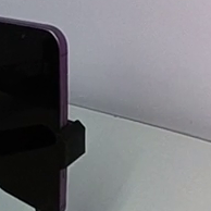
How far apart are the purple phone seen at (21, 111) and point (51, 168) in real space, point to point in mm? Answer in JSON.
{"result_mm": 44}

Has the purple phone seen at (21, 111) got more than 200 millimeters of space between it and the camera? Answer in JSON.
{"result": true}

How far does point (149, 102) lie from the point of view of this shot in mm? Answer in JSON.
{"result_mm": 627}

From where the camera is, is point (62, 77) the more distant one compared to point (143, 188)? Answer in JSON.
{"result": false}

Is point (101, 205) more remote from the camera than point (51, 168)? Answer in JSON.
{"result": true}

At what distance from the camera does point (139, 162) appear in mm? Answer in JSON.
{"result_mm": 534}

